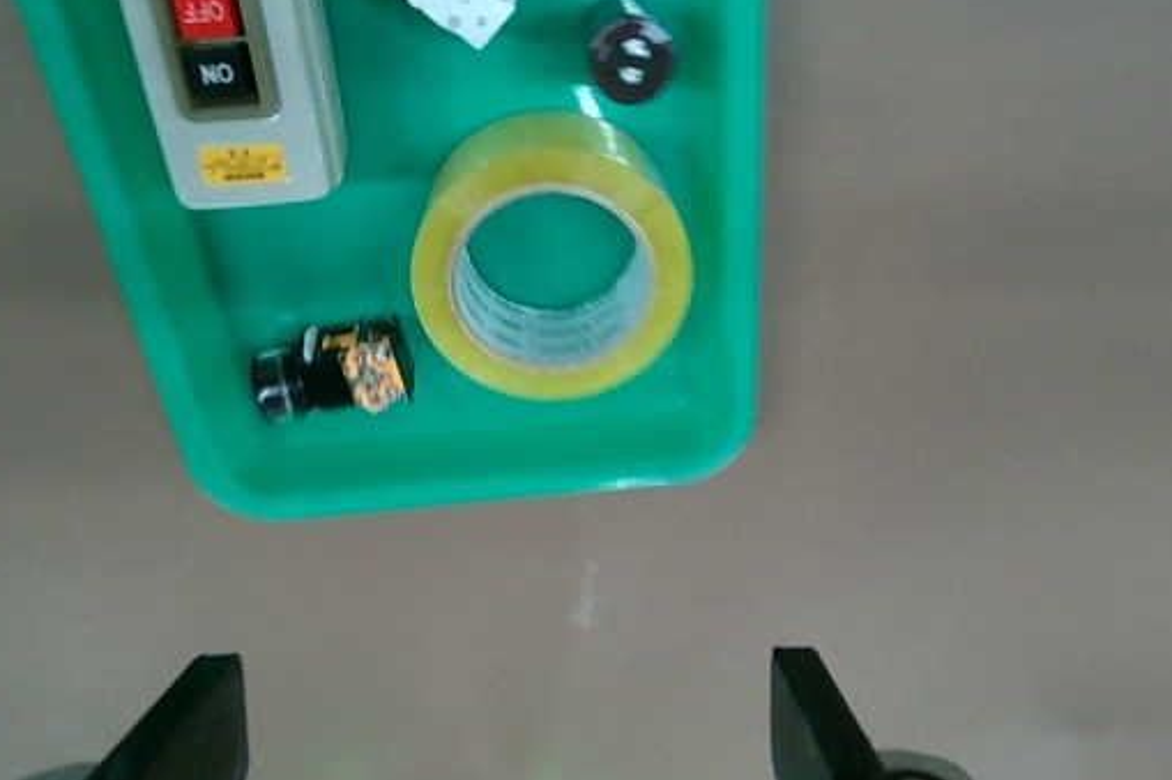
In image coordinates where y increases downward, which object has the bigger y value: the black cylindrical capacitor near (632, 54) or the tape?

the tape

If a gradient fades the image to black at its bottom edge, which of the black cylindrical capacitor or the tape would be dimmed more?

the tape

